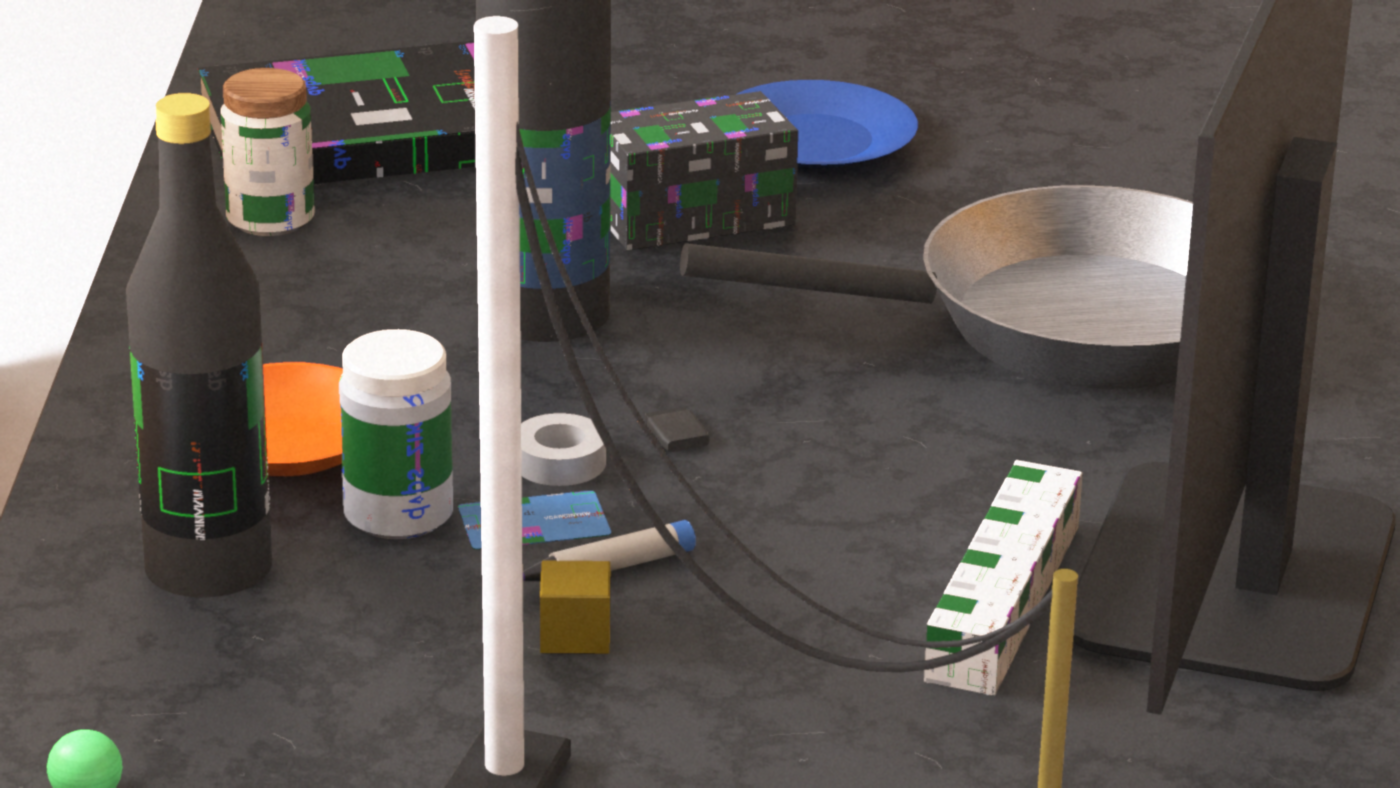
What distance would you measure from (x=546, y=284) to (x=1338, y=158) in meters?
1.053

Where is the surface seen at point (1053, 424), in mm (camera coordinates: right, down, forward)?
(228, 20, 2345)

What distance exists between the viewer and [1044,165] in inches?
105.88

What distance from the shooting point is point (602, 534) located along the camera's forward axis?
2.214 metres

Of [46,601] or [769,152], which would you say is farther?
[769,152]

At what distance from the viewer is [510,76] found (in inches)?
69.63

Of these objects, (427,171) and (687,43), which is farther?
(687,43)

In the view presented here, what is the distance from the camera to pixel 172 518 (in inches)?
83.52

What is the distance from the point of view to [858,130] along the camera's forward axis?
8.952 ft

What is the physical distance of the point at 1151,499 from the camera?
88.31 inches

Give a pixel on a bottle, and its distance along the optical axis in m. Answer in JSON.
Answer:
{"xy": [197, 378], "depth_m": 2.074}

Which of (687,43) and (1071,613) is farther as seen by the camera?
(687,43)

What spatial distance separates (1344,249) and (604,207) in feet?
1.787

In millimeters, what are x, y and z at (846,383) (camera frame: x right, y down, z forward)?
(96, -7, 2389)

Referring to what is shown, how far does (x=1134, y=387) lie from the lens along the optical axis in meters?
2.389

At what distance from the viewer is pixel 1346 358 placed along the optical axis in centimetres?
243.1

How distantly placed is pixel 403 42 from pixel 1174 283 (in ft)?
2.281

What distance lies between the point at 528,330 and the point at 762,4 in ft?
2.004

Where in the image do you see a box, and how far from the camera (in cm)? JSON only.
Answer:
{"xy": [701, 170], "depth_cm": 254.5}
